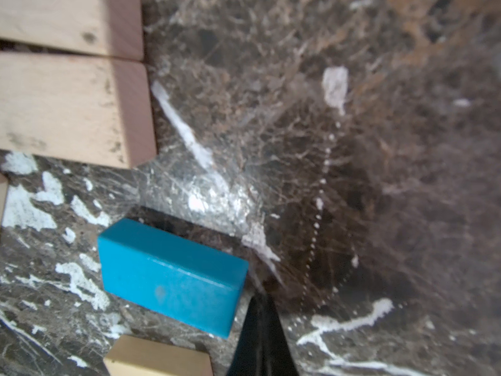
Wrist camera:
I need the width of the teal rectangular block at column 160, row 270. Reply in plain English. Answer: Roughly 1.3 inches.
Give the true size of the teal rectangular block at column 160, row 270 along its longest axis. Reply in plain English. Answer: Around 2.3 inches, longest side.
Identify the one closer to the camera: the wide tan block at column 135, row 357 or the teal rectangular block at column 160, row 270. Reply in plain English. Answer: the teal rectangular block
